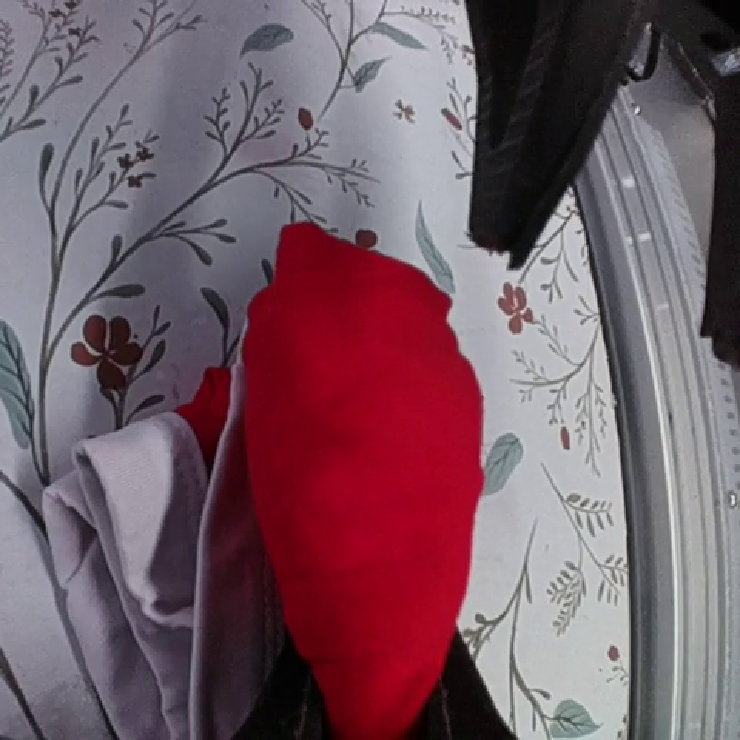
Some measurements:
### Would the tool's pointing direction hit within 1 in of the red cloth at (364,400)?
Nope

### Is the flower-printed table cover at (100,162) located on the left relative to the gripper in this image?
Yep

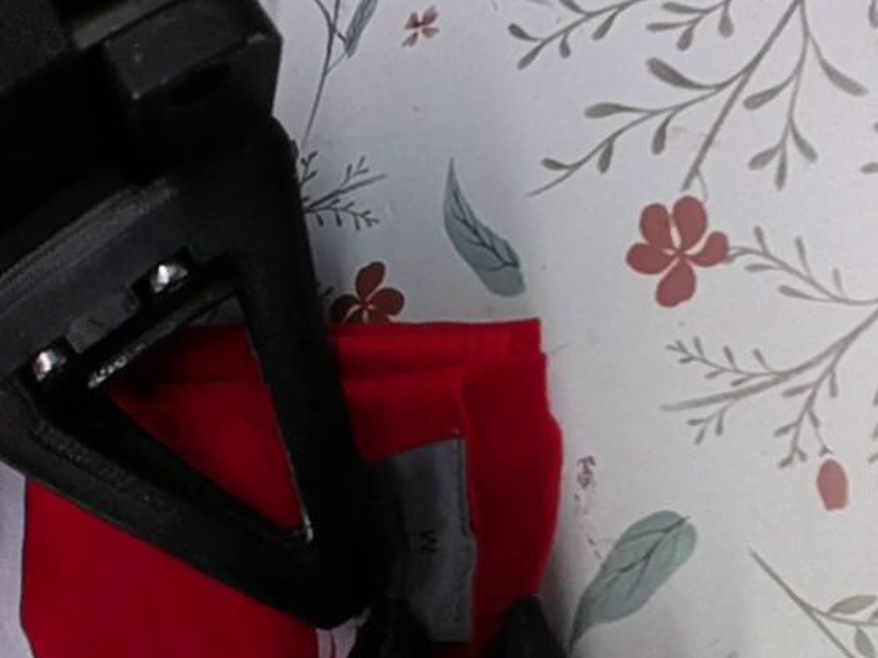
### Is the red cloth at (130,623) located on the left relative to the gripper in this image?
Yep

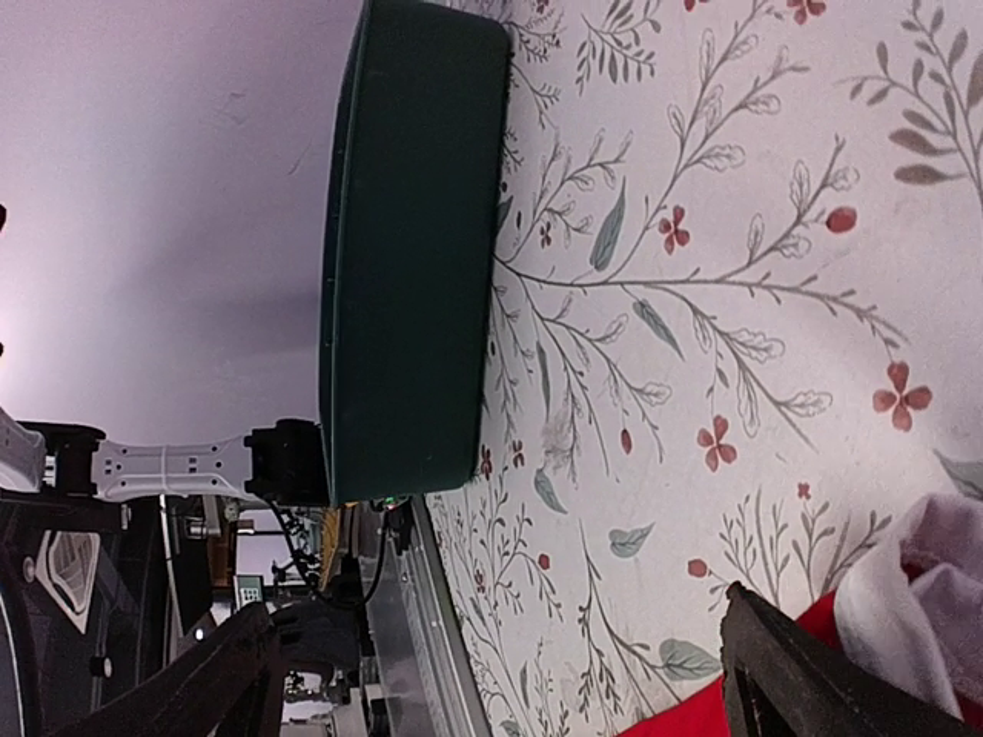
### Is the red cloth at (698,717) located on the left relative to the gripper in this image?
Nope

